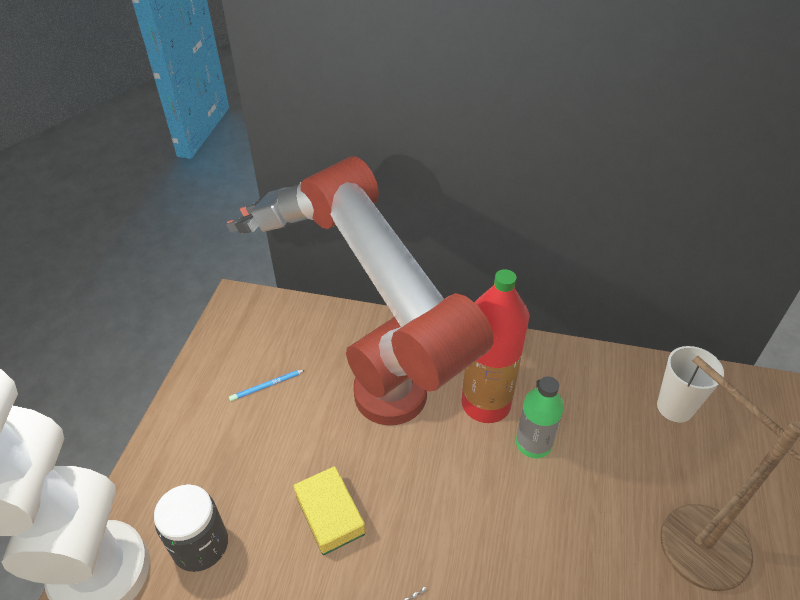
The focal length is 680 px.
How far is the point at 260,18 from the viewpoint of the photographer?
1256mm

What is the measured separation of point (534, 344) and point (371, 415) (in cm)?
35.0

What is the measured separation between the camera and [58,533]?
0.826 metres

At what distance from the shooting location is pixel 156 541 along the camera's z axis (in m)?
1.031

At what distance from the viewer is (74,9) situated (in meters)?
2.786

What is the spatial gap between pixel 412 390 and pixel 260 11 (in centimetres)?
74.0

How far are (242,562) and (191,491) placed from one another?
0.465ft

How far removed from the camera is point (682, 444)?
1.143 meters

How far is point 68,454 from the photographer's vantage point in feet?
6.045

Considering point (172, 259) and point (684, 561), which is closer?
point (684, 561)

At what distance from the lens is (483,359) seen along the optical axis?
3.459 feet

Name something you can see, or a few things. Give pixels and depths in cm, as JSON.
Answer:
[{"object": "pen", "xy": [265, 385], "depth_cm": 121.9}]

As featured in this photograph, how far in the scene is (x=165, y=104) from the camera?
2.605m

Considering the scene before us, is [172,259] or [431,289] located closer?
[431,289]

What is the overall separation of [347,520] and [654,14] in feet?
3.054

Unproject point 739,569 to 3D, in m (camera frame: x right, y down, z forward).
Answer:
(0.490, 0.389, 0.985)

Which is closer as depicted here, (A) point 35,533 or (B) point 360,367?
(A) point 35,533

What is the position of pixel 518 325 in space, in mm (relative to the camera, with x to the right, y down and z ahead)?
(175, 38, 1005)
